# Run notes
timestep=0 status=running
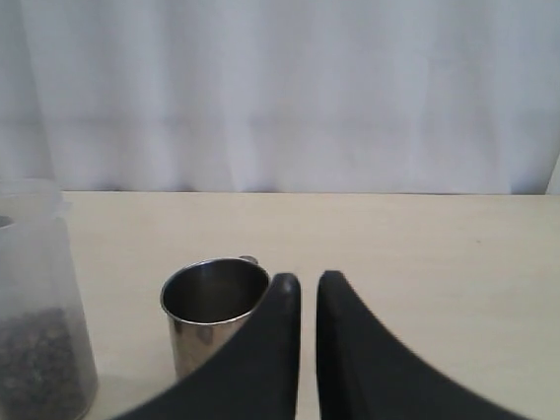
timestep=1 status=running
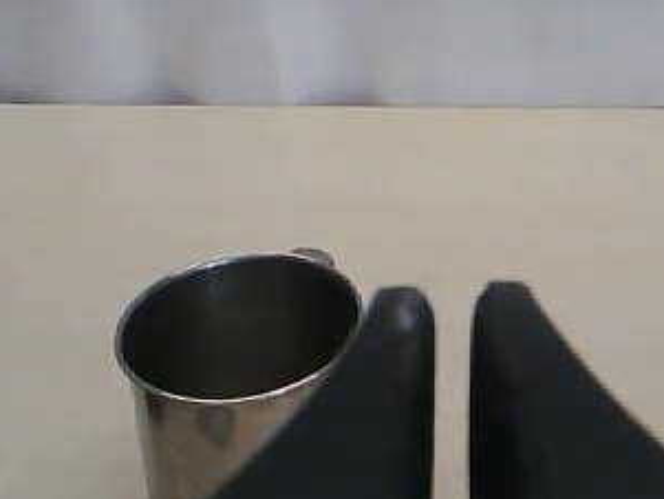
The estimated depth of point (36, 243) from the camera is 0.62 m.
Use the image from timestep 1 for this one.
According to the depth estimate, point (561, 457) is 0.08 m from the camera.
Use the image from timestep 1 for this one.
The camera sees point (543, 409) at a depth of 0.09 m.
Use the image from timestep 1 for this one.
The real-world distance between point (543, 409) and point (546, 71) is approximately 0.68 m.
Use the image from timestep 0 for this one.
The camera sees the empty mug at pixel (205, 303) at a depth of 0.41 m.
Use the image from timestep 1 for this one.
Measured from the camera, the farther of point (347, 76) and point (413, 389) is point (347, 76).
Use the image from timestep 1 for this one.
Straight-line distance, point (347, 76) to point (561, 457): 0.69 m.
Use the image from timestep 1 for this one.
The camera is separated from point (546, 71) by 0.74 m.
